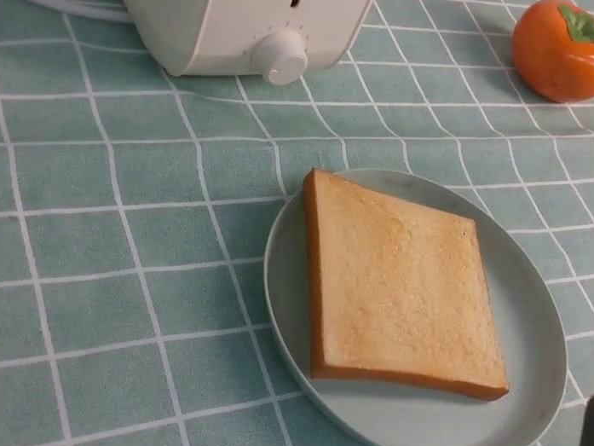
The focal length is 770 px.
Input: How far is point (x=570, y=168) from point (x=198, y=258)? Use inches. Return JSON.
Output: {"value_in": 12.3}
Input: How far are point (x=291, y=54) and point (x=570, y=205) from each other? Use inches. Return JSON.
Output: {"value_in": 9.6}
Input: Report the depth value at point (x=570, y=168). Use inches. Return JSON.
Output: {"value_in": 22.4}
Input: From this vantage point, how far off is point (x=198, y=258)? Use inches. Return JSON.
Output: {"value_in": 15.6}
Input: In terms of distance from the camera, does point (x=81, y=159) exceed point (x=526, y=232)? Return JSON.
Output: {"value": false}
